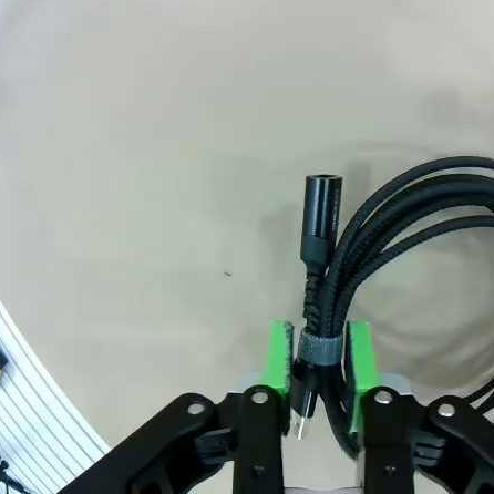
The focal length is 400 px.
Tell me the actual length of the chunky plug at (321, 212).
A. 1.9 centimeters
B. 5.9 centimeters
C. 3.3 centimeters
Answer:
C. 3.3 centimeters
What does the chunky plug at (321, 212) measure across?
Answer:
1.2 centimeters.
